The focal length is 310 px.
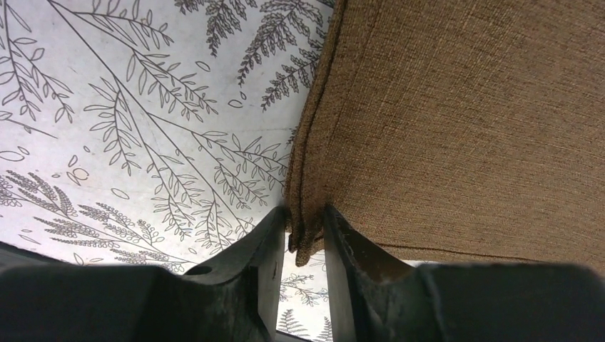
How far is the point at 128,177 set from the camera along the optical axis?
129mm

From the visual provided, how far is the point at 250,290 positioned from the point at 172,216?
0.094 meters

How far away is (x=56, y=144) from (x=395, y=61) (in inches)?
5.12

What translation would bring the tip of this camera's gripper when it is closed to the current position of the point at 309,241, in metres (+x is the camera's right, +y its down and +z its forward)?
(0.003, 0.015, 0.006)

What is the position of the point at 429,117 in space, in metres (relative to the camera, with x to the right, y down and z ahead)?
(0.049, -0.023, 0.122)

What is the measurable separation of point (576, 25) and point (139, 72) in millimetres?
149

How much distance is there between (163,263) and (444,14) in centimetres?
17.1

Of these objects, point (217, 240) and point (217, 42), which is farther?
point (217, 240)

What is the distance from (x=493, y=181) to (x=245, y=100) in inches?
4.73

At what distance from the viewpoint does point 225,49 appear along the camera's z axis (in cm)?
10.1

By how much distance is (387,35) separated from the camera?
101 mm

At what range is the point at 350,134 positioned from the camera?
123 mm

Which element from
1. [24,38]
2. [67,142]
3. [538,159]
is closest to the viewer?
[24,38]

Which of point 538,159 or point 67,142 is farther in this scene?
point 538,159

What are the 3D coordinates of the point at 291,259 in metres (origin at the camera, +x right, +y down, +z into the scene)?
(-0.008, 0.048, 0.174)

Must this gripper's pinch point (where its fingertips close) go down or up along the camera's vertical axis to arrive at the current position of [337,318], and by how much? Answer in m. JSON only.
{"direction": "down", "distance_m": 0.026}

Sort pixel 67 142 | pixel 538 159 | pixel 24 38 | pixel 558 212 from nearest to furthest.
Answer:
pixel 24 38
pixel 67 142
pixel 538 159
pixel 558 212

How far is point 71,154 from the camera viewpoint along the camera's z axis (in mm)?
120

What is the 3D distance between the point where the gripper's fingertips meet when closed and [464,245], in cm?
9.5

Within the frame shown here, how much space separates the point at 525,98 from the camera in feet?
0.395

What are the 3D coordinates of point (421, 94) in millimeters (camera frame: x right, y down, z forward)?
(44, -30, 116)

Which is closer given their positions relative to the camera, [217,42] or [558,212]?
[217,42]

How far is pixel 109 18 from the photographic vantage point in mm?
92

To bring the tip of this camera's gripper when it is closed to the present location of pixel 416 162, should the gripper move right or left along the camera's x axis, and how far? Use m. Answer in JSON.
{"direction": "right", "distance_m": 0.050}

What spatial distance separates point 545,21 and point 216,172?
13.2cm

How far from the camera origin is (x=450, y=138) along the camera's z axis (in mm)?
129

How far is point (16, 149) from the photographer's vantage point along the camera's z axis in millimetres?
116
